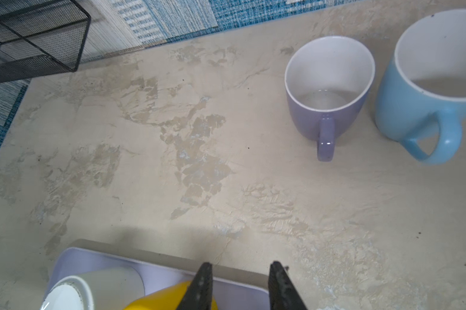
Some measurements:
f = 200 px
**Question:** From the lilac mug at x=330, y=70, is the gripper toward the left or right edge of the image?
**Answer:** left

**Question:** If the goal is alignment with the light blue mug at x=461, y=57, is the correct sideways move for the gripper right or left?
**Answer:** right

